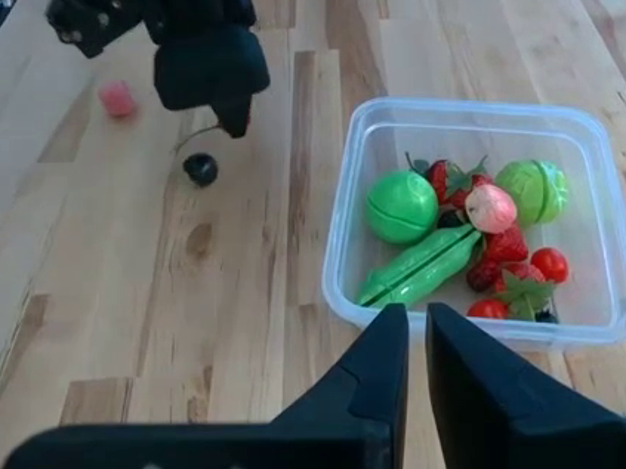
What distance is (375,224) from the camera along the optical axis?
366 mm

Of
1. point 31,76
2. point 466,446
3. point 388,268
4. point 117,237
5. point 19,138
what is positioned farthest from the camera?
point 31,76

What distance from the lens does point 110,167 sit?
46.4 centimetres

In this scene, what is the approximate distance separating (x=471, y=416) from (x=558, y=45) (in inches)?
22.22

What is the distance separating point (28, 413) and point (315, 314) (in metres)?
0.199

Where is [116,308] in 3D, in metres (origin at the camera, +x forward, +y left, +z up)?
(0.375, 0.146, -0.056)

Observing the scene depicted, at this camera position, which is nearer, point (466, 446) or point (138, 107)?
point (466, 446)

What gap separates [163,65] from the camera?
295 mm

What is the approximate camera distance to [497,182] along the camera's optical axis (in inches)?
14.09

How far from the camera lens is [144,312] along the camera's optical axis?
14.55 inches

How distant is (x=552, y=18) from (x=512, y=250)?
37.3cm

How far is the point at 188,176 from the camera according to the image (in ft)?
1.460

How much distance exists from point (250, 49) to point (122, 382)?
0.771ft

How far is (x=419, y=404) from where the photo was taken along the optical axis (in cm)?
30.4

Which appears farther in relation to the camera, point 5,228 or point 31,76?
point 31,76

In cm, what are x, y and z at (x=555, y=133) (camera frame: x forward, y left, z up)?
(35.4, -18.8, 7.8)

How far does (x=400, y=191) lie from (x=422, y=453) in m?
0.183

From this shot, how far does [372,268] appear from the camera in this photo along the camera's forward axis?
0.368 m

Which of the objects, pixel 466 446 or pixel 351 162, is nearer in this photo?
pixel 466 446

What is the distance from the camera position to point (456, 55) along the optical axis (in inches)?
20.35

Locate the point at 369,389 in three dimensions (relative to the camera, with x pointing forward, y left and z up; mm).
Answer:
(65, -8, -21)

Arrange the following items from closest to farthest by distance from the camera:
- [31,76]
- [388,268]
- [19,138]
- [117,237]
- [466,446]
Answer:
[466,446] < [388,268] < [117,237] < [19,138] < [31,76]
